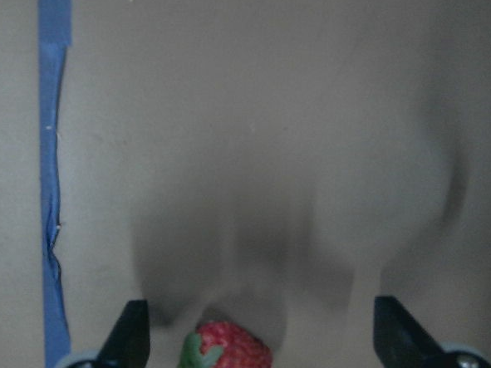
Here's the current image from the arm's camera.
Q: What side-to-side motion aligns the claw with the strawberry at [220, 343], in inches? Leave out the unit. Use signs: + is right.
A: -0.6
